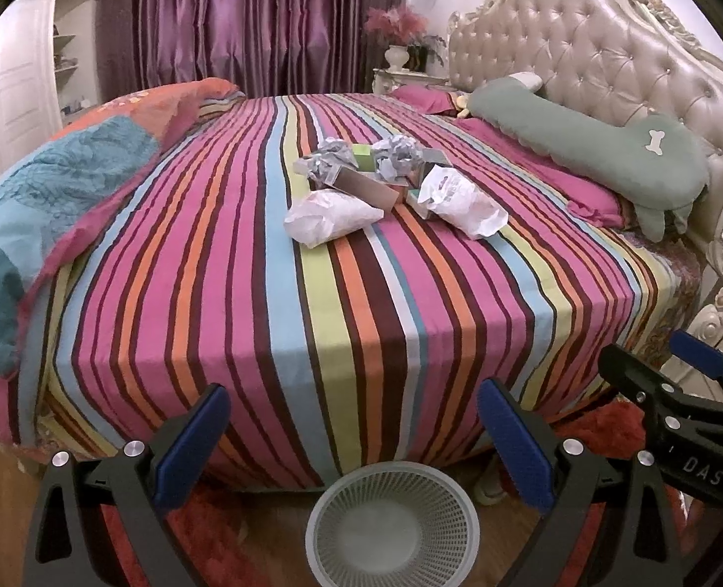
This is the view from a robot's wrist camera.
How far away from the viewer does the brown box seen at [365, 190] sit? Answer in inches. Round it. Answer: 14 inches
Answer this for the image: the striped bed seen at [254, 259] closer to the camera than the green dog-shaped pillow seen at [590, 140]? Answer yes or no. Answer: yes
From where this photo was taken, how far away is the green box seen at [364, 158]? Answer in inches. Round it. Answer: 17 inches
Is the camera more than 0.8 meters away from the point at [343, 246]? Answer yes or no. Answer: no
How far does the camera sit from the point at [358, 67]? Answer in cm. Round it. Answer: 224 centimeters
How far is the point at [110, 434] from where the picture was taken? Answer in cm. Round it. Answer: 24 centimeters
